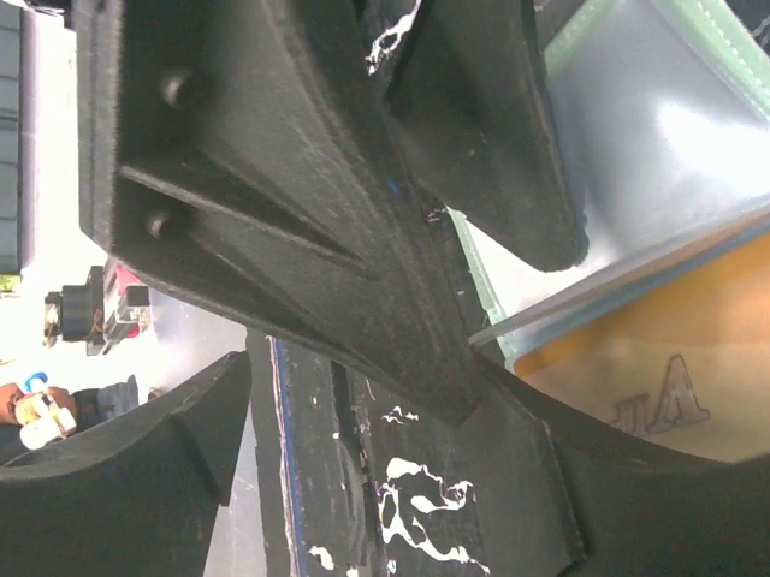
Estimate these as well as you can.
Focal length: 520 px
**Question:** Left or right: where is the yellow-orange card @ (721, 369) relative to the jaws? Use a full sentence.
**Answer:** The yellow-orange card @ (721, 369) is positioned to the gripper's right.

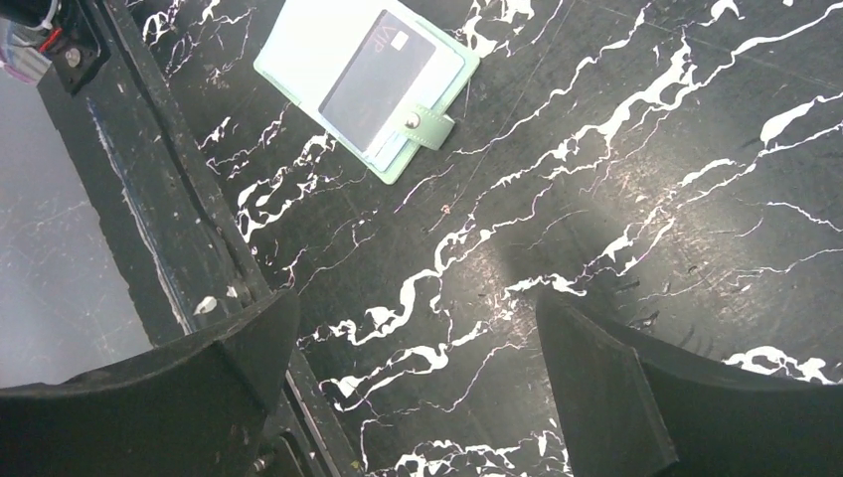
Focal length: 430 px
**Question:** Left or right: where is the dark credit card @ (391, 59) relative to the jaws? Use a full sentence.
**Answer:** The dark credit card @ (391, 59) is positioned to the gripper's left.

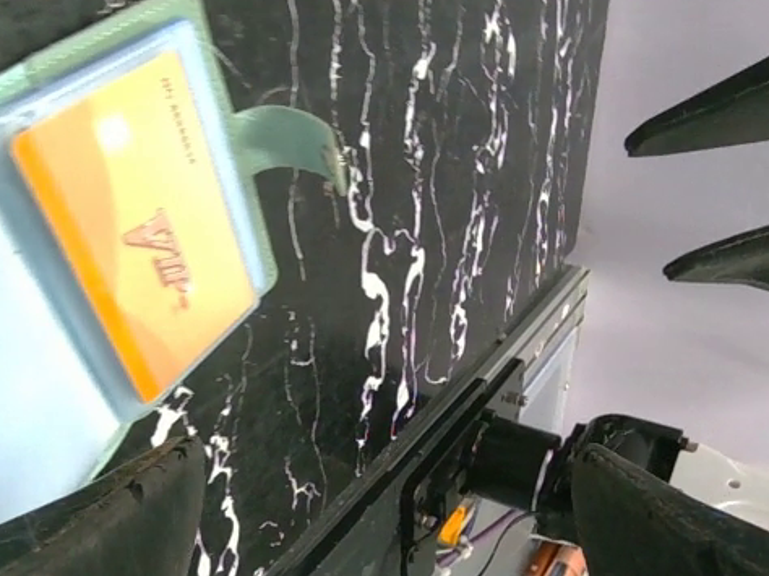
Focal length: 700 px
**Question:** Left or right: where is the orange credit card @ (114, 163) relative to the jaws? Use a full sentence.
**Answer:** The orange credit card @ (114, 163) is positioned to the gripper's left.

